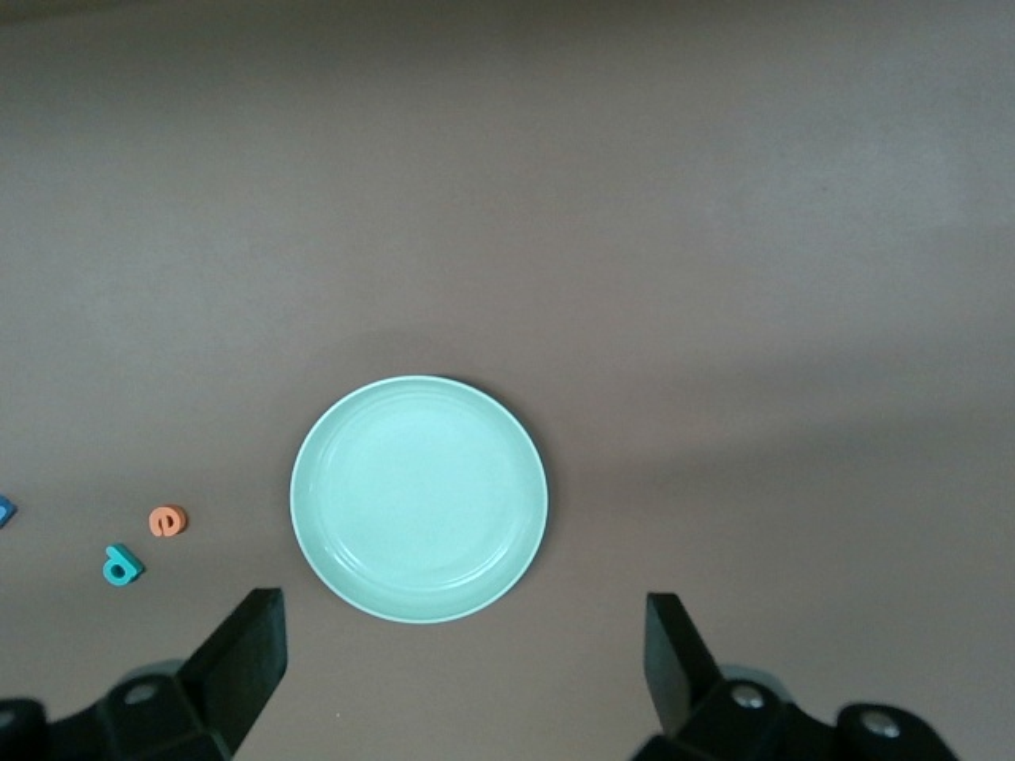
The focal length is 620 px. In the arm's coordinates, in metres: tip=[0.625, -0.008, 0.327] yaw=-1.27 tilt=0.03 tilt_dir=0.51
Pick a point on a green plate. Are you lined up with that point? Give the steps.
Green plate: at (421, 500)
Spot straight below the gripper: (496, 423)
Error right in the image ≈ -0.063 m
Error up in the image ≈ -0.063 m
Image right, in the arm's axes = (cos(yaw), sin(yaw)) = (cos(-1.27), sin(-1.27)) = (0.296, -0.955)
Image up, in the arm's axes = (-sin(yaw), cos(yaw)) = (0.955, 0.296)
Move = error right · image right + error up · image up = -0.063 · (0.296, -0.955) + (-0.063) · (0.955, 0.296) = (-0.079, 0.042) m
Target = tip + move = (0.625, -0.008) + (-0.079, 0.042) = (0.546, 0.034) m
Length of the move = √((-0.079)² + 0.042²) = 0.089 m
Lined up (within 0.02 m)? 0.089 ≥ 0.02, so no
